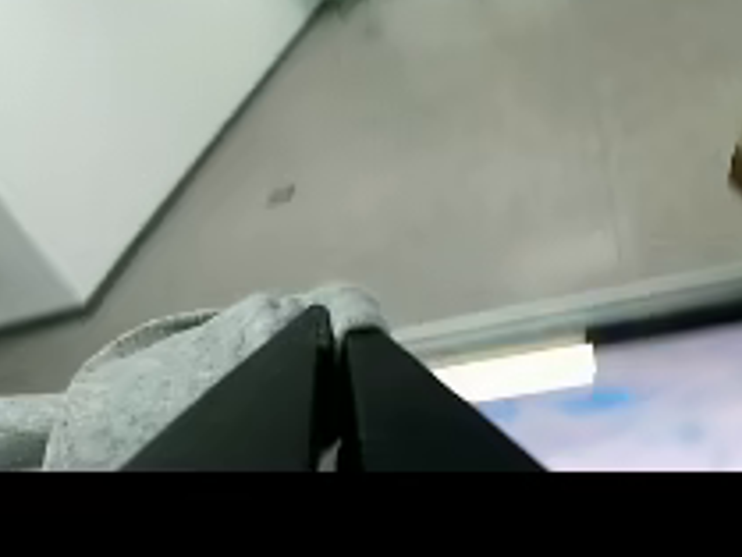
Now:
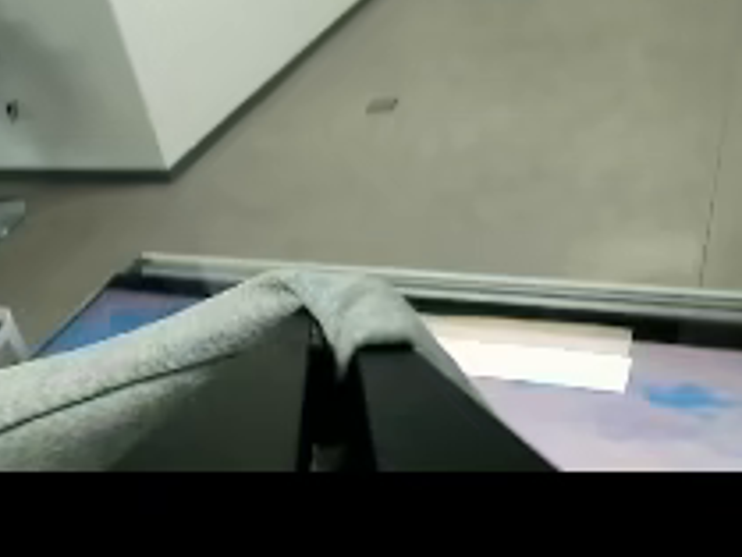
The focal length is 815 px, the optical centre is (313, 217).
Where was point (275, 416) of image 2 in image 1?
on the gripper
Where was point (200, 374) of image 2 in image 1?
moved
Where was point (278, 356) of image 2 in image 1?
on the gripper
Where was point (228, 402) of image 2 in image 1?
on the gripper
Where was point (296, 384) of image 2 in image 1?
on the gripper
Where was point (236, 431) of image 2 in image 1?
on the gripper
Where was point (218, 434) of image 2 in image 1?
on the gripper
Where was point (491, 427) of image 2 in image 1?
on the gripper
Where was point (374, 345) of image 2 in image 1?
on the gripper
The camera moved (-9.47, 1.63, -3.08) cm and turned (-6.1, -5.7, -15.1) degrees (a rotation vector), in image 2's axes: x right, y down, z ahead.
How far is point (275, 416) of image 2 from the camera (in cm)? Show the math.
Match in image 1: it moves with the camera, so can't triangulate
Depth by eye ~ 11.4 cm
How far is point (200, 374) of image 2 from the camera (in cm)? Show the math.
Match in image 1: it moved, so can't triangulate
Depth by eye ~ 19.7 cm
